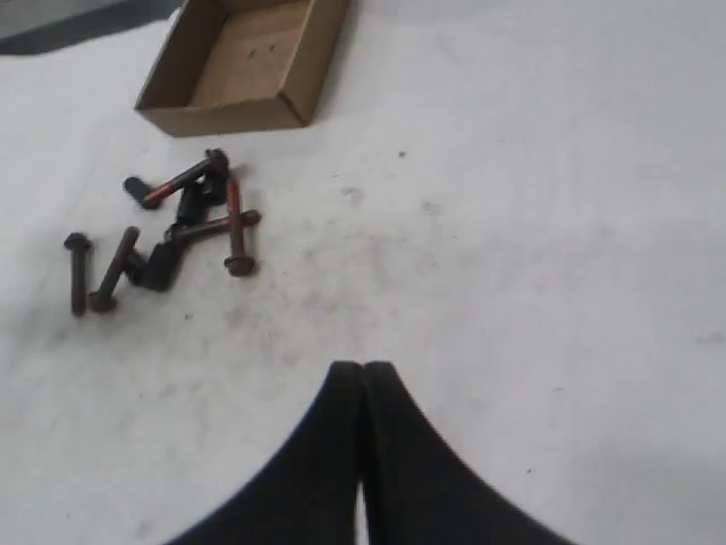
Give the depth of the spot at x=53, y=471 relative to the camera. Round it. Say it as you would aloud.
thirty-seven centimetres
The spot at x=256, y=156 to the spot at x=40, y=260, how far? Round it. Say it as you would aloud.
twenty-two centimetres
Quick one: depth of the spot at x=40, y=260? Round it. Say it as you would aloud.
forty-eight centimetres
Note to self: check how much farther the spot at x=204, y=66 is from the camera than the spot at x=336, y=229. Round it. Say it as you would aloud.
sixteen centimetres
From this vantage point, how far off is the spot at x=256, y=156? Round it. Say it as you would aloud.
forty-three centimetres
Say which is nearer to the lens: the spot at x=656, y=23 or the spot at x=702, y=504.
the spot at x=702, y=504
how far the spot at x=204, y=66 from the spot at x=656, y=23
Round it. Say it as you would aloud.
thirty-seven centimetres
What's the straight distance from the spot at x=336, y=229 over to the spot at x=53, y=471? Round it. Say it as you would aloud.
twenty-four centimetres
